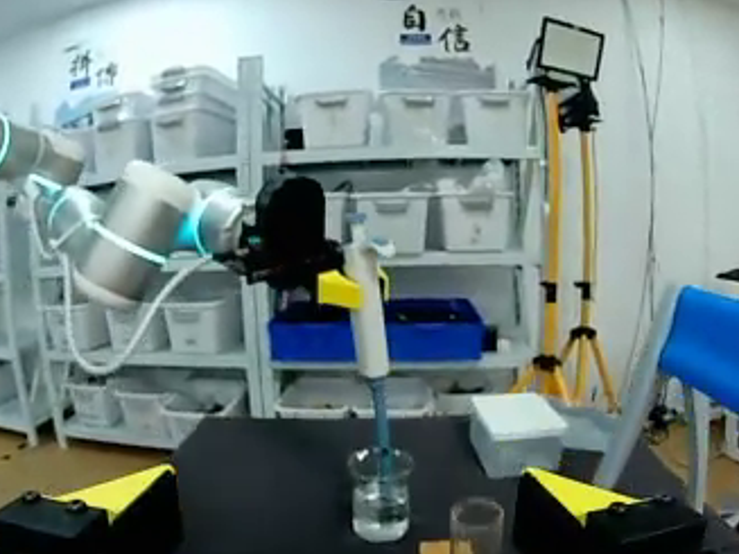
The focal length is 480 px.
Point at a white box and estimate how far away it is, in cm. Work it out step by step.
Location: (333, 116)
Endpoints: (300, 122), (368, 117)
Span in the image = sqrt((368 - 300)**2 + (122 - 117)**2) = 68 px
True span ~ 26.6 cm
Depth = focal length * true span / span in the image = 480 * 26.6 / 68 = 187.8 cm
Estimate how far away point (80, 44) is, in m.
2.310
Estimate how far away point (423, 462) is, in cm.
61.0
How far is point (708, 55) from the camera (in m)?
2.018
